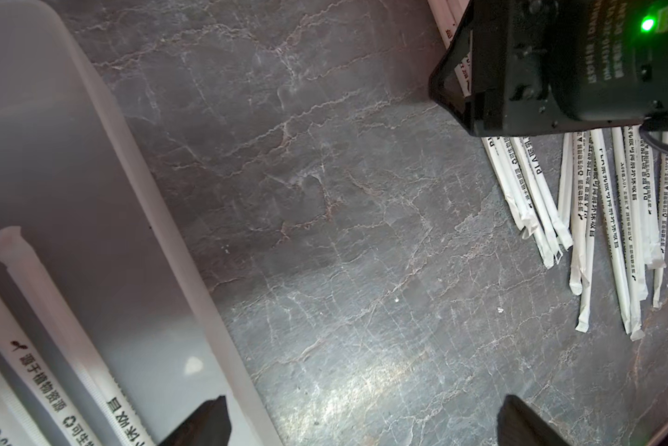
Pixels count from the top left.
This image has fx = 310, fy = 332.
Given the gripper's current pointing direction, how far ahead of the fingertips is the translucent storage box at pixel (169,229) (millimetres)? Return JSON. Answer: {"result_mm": 86}
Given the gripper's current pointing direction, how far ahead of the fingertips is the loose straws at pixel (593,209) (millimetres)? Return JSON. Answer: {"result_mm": 216}
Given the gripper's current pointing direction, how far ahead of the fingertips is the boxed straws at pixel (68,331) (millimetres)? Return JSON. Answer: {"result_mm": 47}
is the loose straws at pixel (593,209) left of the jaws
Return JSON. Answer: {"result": false}
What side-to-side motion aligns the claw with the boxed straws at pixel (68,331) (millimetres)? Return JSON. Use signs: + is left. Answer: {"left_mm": 135}
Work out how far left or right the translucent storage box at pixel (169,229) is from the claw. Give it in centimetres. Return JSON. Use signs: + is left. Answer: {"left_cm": 10.0}
